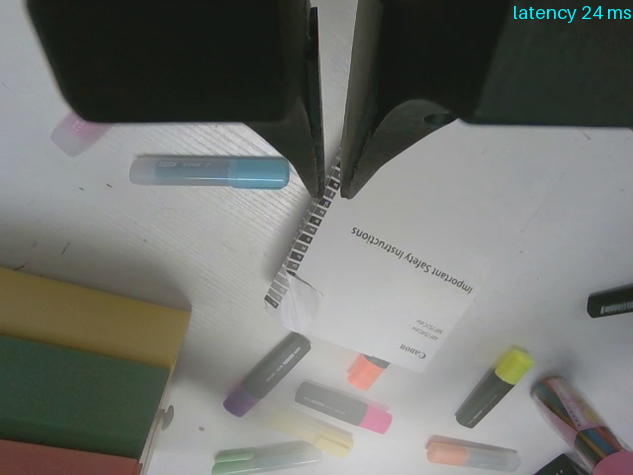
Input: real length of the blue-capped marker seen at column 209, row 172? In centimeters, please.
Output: 11.8 cm
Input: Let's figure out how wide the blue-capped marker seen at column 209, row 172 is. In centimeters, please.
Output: 2.3 cm
